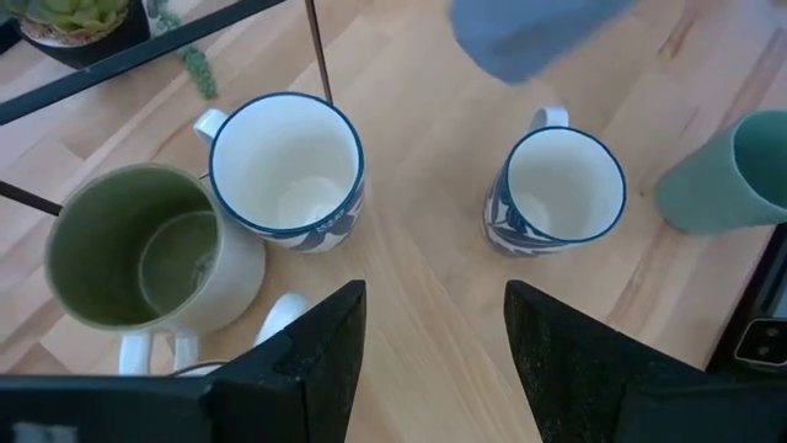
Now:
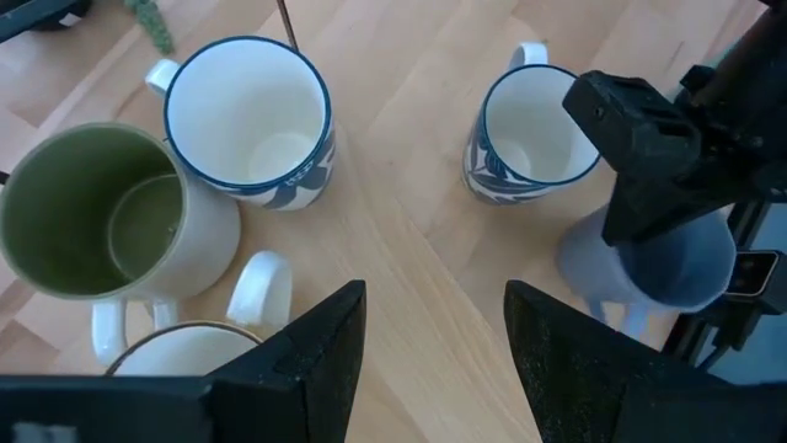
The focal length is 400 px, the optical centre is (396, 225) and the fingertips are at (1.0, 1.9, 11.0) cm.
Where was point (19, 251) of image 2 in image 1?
[60, 278]
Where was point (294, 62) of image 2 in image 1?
[330, 116]
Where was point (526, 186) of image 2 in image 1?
[545, 242]
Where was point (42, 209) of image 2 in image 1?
[86, 240]
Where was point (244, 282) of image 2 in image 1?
[269, 324]
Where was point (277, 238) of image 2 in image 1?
[301, 280]
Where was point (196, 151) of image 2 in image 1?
[234, 195]
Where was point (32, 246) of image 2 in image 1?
[72, 274]
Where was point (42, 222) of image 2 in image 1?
[84, 251]
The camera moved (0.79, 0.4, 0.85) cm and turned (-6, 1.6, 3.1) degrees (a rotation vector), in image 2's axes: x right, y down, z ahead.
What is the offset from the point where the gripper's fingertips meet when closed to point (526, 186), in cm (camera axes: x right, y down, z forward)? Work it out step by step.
Same point in image 1: (545, 242)
Lens distortion: small
Corrected for the turn = (545, 242) rotated by (6, -1.6, -3.1) degrees = (532, 192)
Parallax in x = 532 - 526 = 6 px, too small to triangulate
Depth: about 26.8 cm
Right of the camera = (x - centre x) * depth / focal length = (526 - 396) * 26.8 / 400 = 8.7 cm
Down from the camera = (y - centre y) * depth / focal length = (186 - 225) * 26.8 / 400 = -2.6 cm
Offset = (right, down, depth) - fingertips = (8.7, -2.6, 26.8) - (1.0, 1.9, 11.0) = (7.7, -4.5, 15.8) cm
Between the fingers? no
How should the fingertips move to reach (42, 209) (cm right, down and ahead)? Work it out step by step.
Same point in image 1: (86, 240)
Lens distortion: small
Corrected for the turn = (86, 240) rotated by (6, -1.6, -3.1) degrees = (68, 215)
Parallax in x = 68 - 42 = 26 px
Pixels from centre = 68 - 396 = -328 px
Depth = (focal length * move right - pixels from centre * move ahead) / parallax = (400 * 0.79 - (-328) * 0.85) / 26 = (316 - (-278.8)) / 26 = 594.8 / 26 = 22.9 cm
Right of the camera: about -20.6 cm
Down from the camera: about -0.9 cm
Offset = (right, down, depth) - fingertips = (-20.6, -0.9, 22.9) - (1.0, 1.9, 11.0) = (-21.6, -2.8, 11.9) cm
Between the fingers? no
